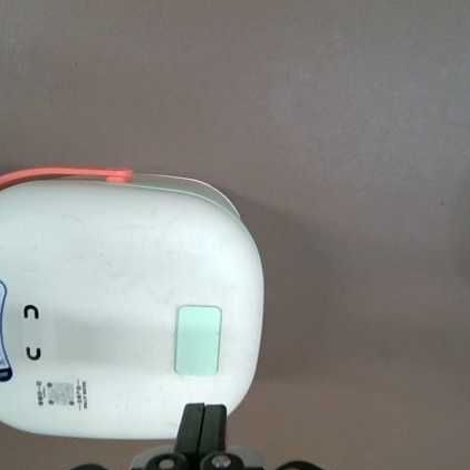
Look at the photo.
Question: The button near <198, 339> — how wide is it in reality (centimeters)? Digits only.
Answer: 2.6

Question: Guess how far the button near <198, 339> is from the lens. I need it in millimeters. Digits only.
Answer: 248

